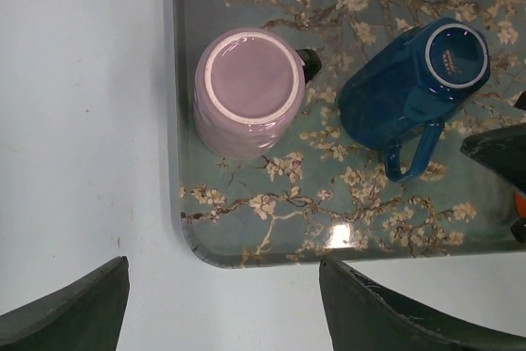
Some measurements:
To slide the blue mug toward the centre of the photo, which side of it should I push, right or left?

Right

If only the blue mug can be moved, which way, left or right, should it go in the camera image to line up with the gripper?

Left

